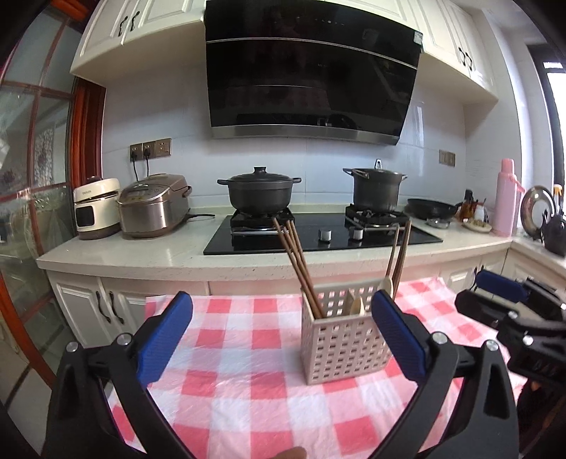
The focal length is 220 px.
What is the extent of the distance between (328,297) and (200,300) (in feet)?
1.146

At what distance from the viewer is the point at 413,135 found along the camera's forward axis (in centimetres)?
102.6

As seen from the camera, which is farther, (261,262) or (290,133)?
(290,133)

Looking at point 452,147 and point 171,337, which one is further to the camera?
point 452,147

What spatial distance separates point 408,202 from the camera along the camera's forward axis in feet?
3.401

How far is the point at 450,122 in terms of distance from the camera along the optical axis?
1.005 meters

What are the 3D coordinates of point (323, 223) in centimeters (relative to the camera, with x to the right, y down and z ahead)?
(15.9, -3.4, 83.8)

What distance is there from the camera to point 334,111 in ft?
2.700

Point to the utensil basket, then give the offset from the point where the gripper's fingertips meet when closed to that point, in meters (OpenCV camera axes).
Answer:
(345,343), offset (0.084, 0.112, 0.124)

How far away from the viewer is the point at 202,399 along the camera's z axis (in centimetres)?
24.4

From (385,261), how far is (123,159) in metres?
1.293

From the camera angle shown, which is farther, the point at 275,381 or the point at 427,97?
the point at 427,97

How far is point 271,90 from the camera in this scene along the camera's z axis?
2.423ft

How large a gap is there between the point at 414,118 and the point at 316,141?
2.173ft

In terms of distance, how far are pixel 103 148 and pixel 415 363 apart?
57.32 inches

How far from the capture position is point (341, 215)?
38.17 inches

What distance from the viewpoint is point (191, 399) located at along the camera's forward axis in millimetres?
241

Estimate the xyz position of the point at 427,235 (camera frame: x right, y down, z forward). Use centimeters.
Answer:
(54.8, 1.1, 69.1)
